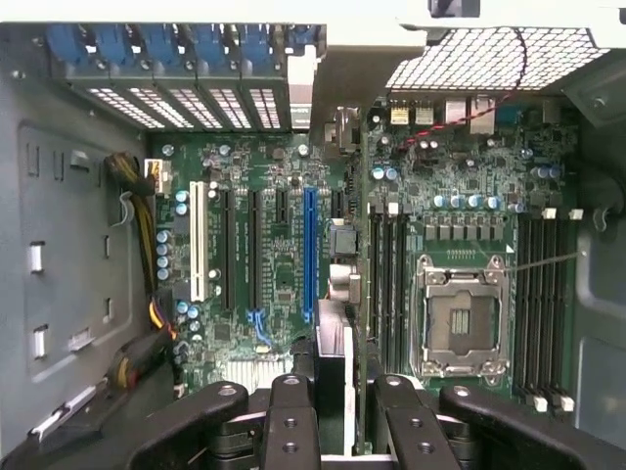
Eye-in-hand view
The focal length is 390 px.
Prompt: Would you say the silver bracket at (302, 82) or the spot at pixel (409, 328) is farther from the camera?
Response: spot at pixel (409, 328)

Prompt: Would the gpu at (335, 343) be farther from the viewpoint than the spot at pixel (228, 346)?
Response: no

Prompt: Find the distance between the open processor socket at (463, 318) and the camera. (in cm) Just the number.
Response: 29.6

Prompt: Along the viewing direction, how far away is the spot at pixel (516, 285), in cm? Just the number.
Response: 29.6

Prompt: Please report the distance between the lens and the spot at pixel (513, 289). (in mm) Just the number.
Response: 298

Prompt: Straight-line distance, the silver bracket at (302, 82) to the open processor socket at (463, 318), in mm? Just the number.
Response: 213

